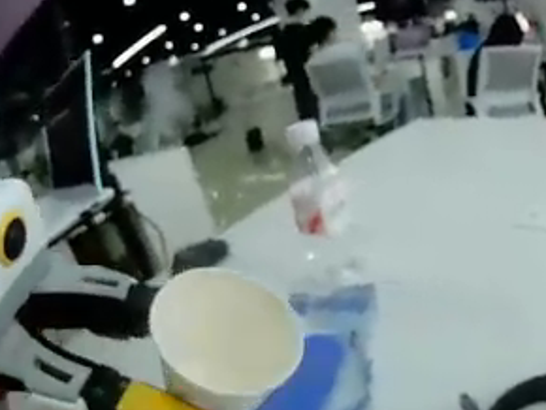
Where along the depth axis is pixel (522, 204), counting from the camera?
Roughly 18.1in
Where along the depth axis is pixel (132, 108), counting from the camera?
Roughly 203.1in
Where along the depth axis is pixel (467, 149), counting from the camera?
Roughly 28.8in
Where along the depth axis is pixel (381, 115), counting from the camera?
Roughly 114.7in
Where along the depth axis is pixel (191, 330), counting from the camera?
Roughly 7.3in
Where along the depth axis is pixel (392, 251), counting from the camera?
Roughly 17.9in
